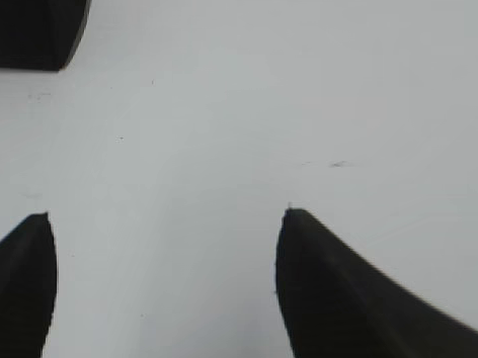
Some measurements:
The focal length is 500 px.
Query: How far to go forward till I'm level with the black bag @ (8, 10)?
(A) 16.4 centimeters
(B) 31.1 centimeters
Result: B
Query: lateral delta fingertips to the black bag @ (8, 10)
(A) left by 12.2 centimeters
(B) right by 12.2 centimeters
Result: A
